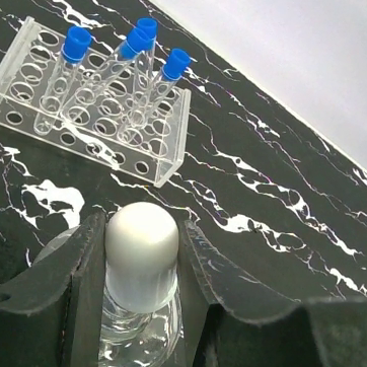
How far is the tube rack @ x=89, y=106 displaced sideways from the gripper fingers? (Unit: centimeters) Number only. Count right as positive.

-4.0

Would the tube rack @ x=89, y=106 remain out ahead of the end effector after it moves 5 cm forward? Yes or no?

Yes

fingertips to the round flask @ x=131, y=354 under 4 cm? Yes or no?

No

